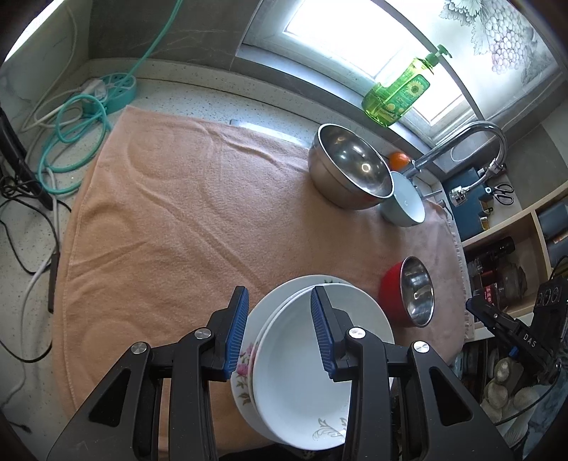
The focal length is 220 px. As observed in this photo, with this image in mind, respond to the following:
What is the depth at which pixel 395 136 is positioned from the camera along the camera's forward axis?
51.0 centimetres

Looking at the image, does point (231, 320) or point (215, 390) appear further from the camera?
point (215, 390)

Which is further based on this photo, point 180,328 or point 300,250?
point 300,250

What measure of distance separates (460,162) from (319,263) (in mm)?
744

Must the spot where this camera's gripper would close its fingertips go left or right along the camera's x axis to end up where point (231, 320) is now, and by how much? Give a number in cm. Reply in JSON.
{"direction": "left", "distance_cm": 2.1}

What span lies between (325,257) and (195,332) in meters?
0.224

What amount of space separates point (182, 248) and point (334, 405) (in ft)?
0.794

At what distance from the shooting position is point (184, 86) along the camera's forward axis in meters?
0.345

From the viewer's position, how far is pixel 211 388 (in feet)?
0.553

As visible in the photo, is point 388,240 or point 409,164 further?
point 409,164

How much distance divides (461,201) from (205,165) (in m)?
0.625

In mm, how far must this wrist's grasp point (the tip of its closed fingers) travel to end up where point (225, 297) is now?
101

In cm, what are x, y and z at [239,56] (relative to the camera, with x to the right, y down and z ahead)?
(-8.2, -36.1, 32.4)

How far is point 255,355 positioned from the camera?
16.0 centimetres

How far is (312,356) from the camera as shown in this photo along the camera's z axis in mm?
212

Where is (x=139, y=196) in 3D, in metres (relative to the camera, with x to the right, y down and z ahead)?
(-0.155, -0.043, 0.203)

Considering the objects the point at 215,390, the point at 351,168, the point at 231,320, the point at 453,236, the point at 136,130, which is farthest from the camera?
the point at 453,236

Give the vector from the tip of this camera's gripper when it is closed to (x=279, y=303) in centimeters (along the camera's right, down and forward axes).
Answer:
(0.0, 3.1, 7.6)

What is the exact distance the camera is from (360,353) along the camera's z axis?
6.7 centimetres

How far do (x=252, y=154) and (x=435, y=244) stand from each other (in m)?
0.473

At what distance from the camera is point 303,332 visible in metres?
0.213

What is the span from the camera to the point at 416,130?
1.955 ft

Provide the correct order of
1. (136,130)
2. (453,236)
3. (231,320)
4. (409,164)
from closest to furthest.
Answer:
(231,320) → (136,130) → (409,164) → (453,236)

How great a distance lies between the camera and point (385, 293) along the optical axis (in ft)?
0.924

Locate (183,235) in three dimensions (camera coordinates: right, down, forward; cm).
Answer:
(-10.1, 0.0, 21.3)

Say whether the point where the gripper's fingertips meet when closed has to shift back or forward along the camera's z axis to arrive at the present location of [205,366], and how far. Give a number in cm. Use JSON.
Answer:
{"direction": "back", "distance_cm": 6.6}

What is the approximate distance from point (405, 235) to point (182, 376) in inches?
17.73
